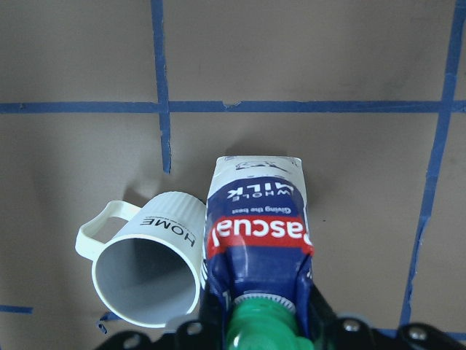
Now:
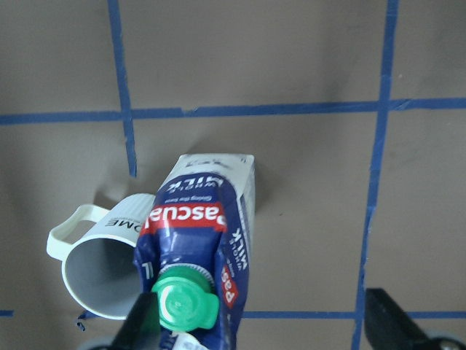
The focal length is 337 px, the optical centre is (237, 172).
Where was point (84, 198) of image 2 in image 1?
[113, 194]
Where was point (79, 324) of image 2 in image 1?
[100, 325]
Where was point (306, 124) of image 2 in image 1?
[359, 123]
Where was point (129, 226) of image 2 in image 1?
[166, 226]
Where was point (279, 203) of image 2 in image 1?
[322, 209]
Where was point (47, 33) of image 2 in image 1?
[85, 17]
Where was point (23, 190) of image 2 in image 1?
[50, 183]
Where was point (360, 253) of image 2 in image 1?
[407, 266]
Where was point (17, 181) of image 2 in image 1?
[45, 173]
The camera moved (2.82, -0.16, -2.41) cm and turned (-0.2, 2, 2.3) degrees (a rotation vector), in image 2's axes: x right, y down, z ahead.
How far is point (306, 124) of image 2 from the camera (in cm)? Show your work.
Same point in image 1: (359, 123)
Lens distortion: small
With the camera's turn undone = (359, 123) rotated by (0.2, -2, -2.3) degrees = (344, 118)
Disparity in x = 344 - 306 = 38 px
Pixels from centre = 344 - 237 = 107 px
Depth = (focal length * move right - pixels from centre * move ahead) / disparity = (337 * 2.82 - 107 * (-2.41)) / 38 = (950.34 - (-257.87)) / 38 = 1208.21 / 38 = 31.8 cm
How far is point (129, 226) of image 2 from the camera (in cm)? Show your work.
Same point in image 1: (166, 226)
Lens distortion: small
With the camera's turn undone = (166, 226) rotated by (0.2, -2, -2.3) degrees = (156, 228)
Disparity in x = 156 - 129 = 27 px
Pixels from centre = 156 - 237 = -81 px
Depth = (focal length * move right - pixels from centre * move ahead) / disparity = (337 * 2.82 - (-81) * (-2.41)) / 27 = (950.34 - 195.21) / 27 = 755.13 / 27 = 28.0 cm
